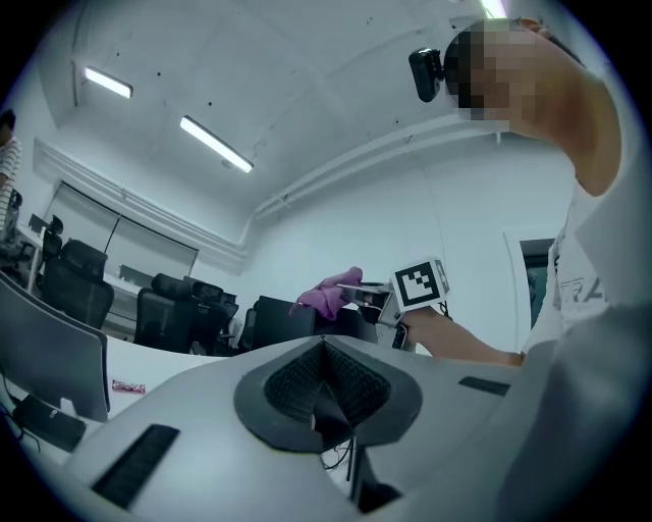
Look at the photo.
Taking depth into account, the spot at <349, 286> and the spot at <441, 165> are 189cm apart.
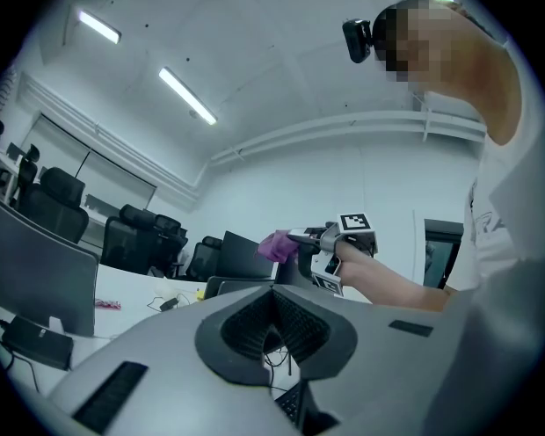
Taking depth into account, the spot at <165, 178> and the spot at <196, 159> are 95cm apart.
